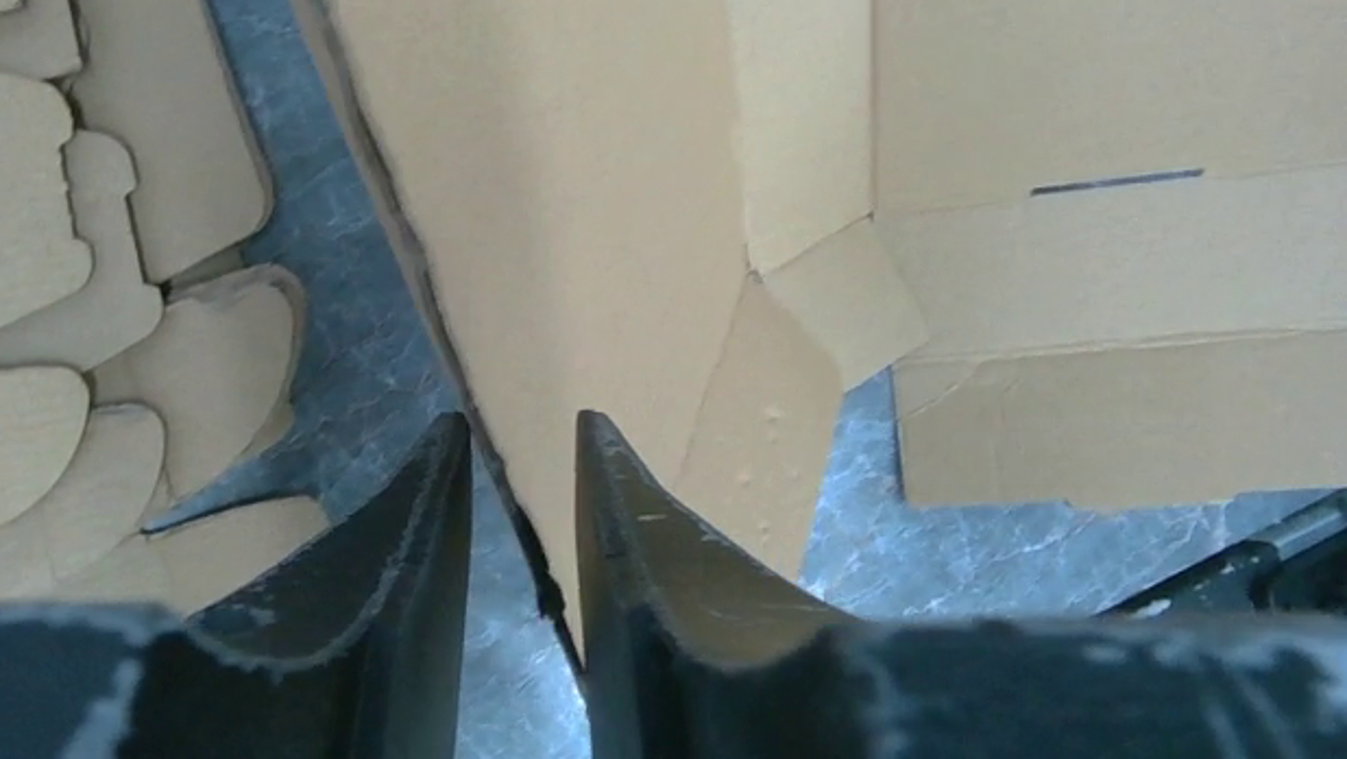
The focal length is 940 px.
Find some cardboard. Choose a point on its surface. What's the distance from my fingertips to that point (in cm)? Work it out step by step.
Where the fingertips would meet: pixel (521, 431), depth ≈ 14.9 cm
Cardboard: pixel (155, 97), depth ≈ 27.6 cm
Forward = object depth − fingertip depth = 27.6 − 14.9 = 12.7 cm
Right of the fingertips ≈ -10.9 cm
Down from the fingertips ≈ -8.2 cm
Total distance = √(forward² + right² + down²) = √(12.7² + (-10.9)² + (-8.2)²) = 18.6 cm
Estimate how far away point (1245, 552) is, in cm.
45.6
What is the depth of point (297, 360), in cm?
31.2
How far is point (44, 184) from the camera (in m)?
0.259
